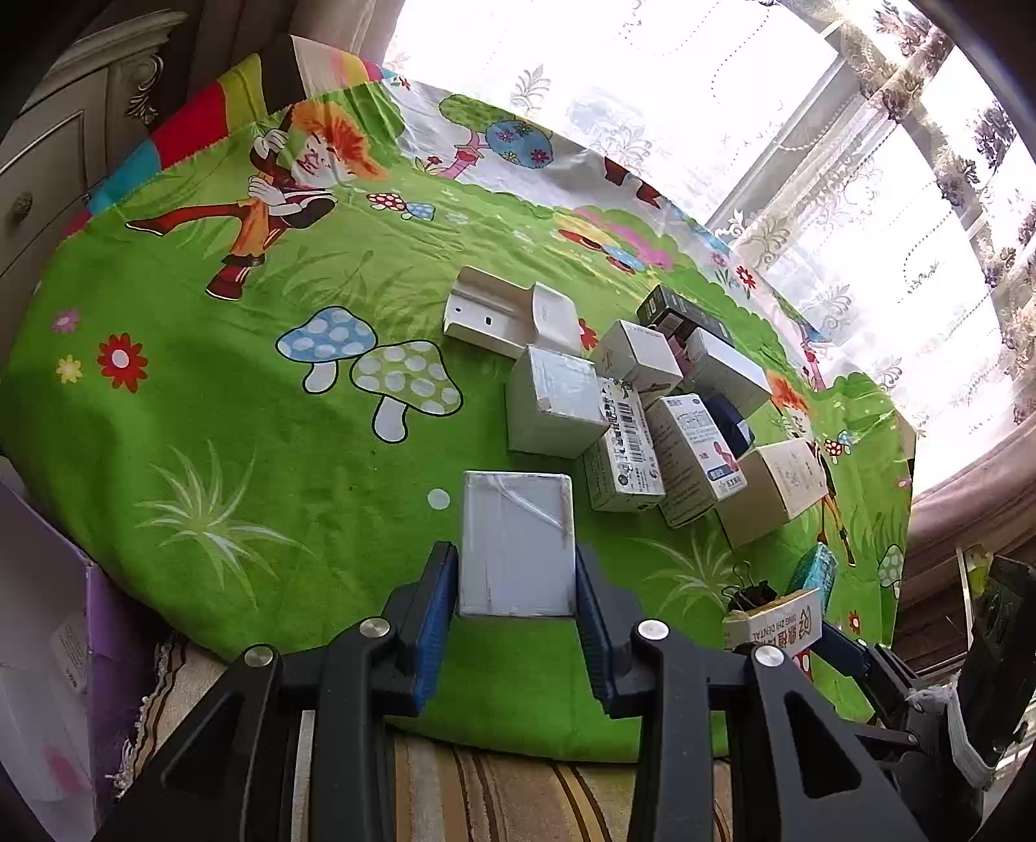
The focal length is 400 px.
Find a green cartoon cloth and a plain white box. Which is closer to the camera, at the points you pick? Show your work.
Green cartoon cloth: pixel (214, 414), depth ≈ 14.2 cm
Plain white box: pixel (516, 541), depth ≈ 10.9 cm
Comparison: 10.9 < 14.2
Closer to the camera: plain white box
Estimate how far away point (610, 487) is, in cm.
18.8
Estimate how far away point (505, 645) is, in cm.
14.9
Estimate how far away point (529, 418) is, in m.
0.183
